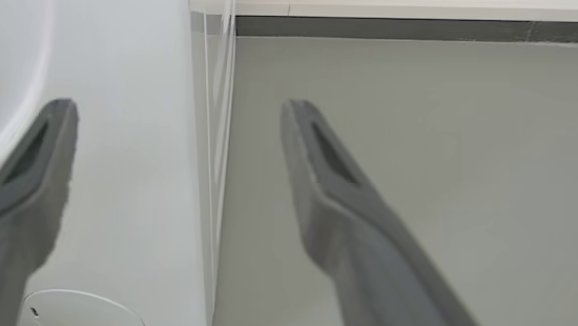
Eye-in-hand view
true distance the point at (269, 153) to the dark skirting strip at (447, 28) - 16.3 in
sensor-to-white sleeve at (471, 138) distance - not in the image
